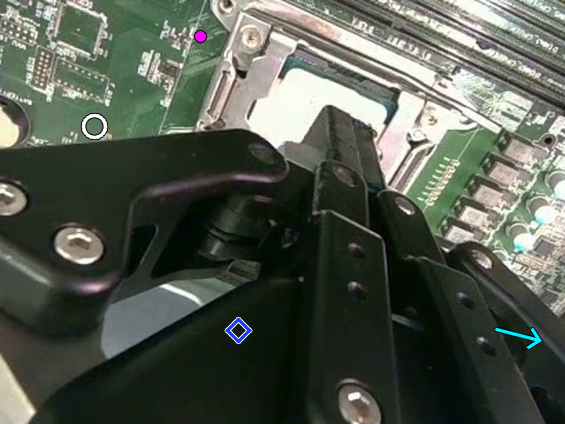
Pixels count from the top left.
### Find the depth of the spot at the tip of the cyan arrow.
About 10.0cm.

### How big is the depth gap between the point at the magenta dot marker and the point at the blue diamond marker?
About 11.4cm.

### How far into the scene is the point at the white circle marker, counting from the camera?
About 21.4cm.

